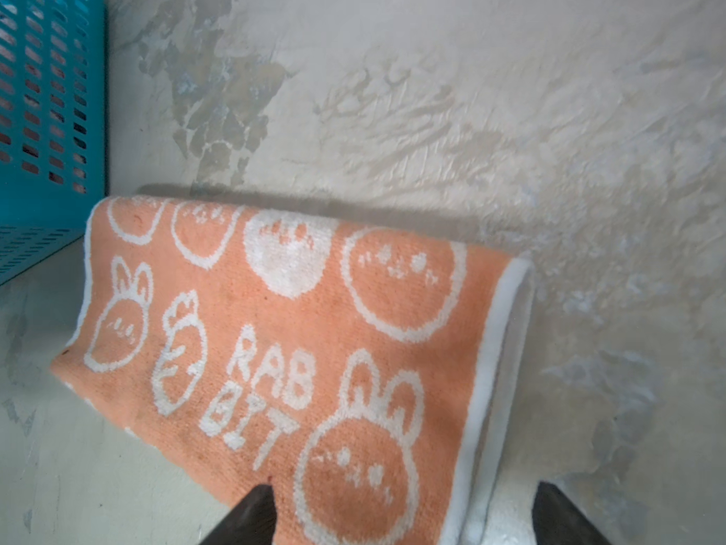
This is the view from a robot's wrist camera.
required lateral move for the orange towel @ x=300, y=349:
left
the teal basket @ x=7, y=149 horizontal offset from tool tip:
230mm left
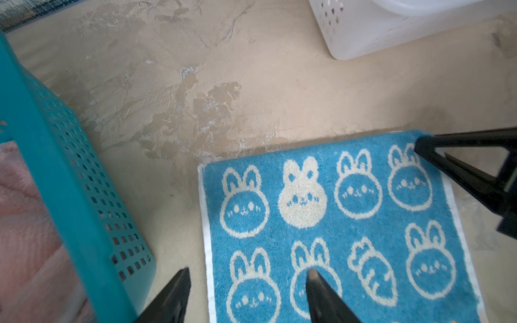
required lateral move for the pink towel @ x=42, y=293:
left
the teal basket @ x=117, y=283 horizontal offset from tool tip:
59mm left
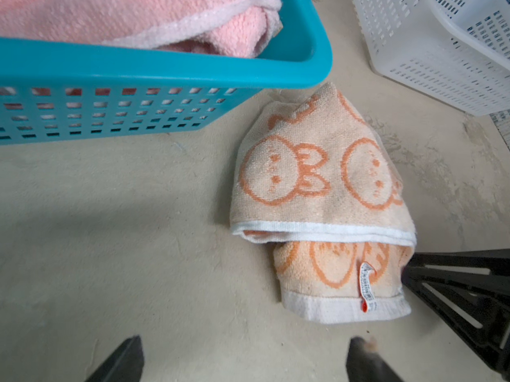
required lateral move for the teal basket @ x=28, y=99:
left
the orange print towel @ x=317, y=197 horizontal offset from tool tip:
52mm right
